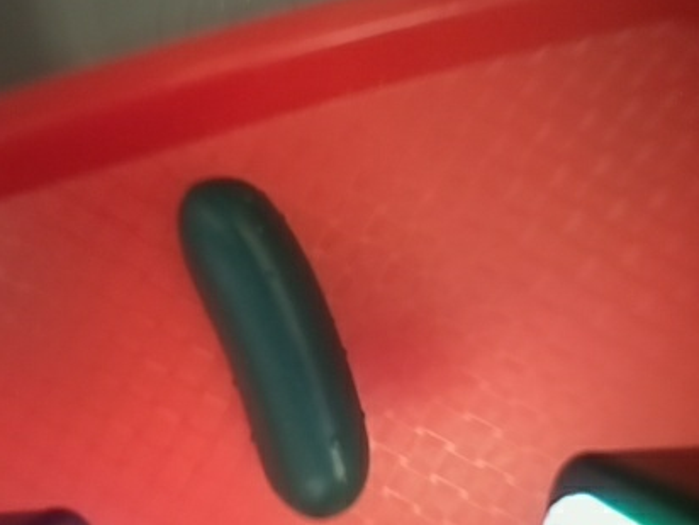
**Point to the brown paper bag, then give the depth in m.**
Brown paper bag not found

